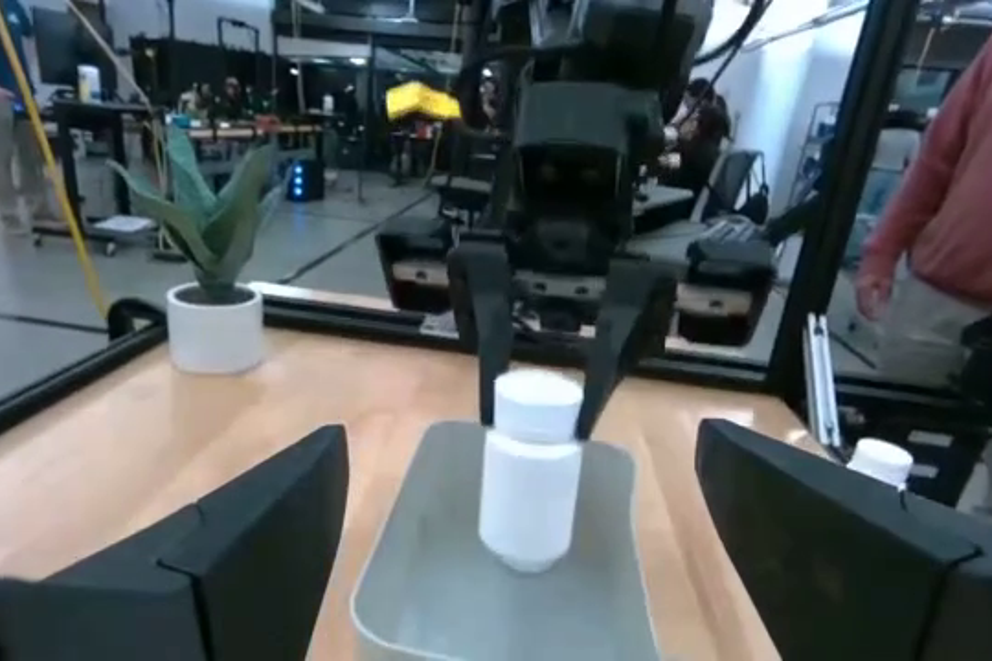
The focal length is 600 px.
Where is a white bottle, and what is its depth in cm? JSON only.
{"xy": [531, 465], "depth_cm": 22.8}
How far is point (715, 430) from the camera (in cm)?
10.0
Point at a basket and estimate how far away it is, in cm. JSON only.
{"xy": [425, 570], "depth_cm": 38.2}
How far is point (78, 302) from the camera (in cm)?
318.1
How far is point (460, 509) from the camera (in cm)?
42.4
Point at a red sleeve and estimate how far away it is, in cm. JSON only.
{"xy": [930, 179], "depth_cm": 132.0}
